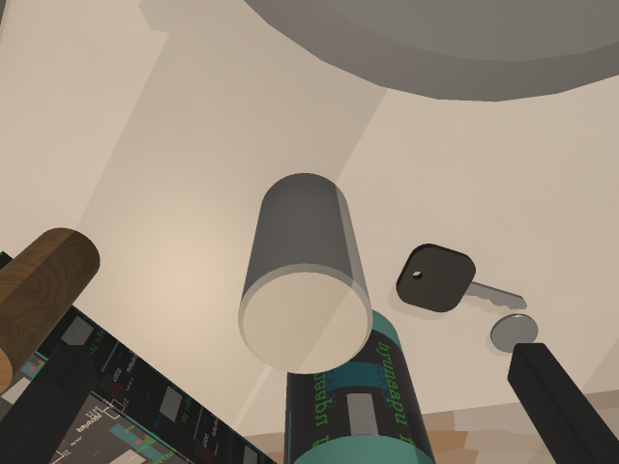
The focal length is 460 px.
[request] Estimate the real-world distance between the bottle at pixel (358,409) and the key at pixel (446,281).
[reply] 6.9 centimeters
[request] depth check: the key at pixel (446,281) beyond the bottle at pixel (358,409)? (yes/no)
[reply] yes
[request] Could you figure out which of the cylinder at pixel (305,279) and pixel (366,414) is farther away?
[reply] pixel (366,414)
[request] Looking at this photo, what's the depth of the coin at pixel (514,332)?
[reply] 20.1 centimeters
